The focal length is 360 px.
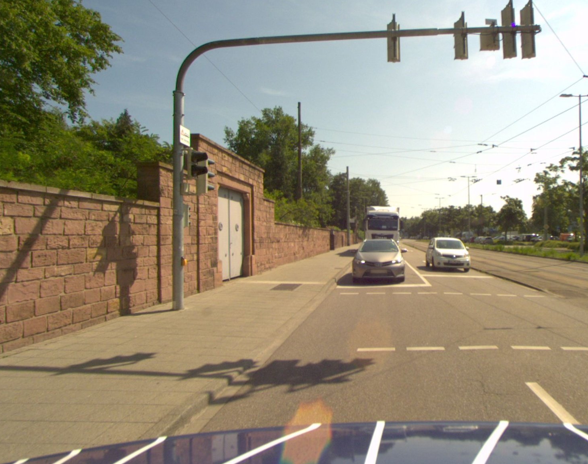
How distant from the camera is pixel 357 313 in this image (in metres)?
7.72

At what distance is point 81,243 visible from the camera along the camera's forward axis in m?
6.59

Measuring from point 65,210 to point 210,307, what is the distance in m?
3.49

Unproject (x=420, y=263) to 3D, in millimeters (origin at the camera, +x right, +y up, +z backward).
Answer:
(7676, -1925, -20850)

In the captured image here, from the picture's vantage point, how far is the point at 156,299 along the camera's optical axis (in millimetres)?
7197

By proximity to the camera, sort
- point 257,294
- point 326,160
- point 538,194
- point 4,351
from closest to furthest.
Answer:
point 4,351
point 257,294
point 538,194
point 326,160

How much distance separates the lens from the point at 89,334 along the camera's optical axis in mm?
6674

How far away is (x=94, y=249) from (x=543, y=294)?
10.3 m

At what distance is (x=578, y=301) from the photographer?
7.77 meters

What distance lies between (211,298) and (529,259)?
20846mm

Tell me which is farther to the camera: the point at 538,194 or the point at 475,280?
the point at 538,194

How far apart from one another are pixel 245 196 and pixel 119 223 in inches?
234

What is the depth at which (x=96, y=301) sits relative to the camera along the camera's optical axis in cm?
686

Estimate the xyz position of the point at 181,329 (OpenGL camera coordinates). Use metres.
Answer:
(-1.82, -1.70, -6.94)

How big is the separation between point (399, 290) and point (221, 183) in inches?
238

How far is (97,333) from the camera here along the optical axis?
6815 mm

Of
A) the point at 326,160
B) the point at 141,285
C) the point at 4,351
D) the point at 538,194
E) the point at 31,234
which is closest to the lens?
the point at 4,351

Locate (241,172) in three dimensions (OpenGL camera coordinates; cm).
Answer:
(-150, 192, -1256)

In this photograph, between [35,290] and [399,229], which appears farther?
[399,229]

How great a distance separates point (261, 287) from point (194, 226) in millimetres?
2861

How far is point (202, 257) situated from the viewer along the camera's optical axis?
1001 centimetres

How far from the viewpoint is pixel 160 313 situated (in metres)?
7.22

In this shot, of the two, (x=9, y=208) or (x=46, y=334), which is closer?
(x=9, y=208)
